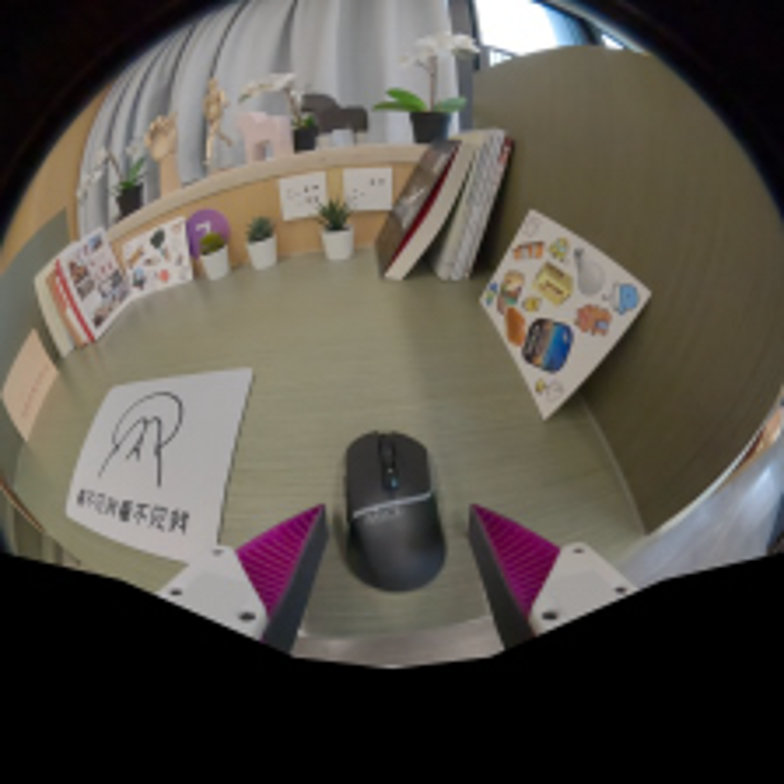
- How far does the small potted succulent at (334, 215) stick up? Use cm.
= 10.3
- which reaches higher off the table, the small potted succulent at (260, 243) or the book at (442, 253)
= book
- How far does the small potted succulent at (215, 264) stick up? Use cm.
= 8.1
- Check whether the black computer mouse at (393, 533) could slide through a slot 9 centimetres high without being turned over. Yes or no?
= yes
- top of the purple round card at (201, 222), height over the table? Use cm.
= 12.9
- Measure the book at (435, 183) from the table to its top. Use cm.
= 20.4
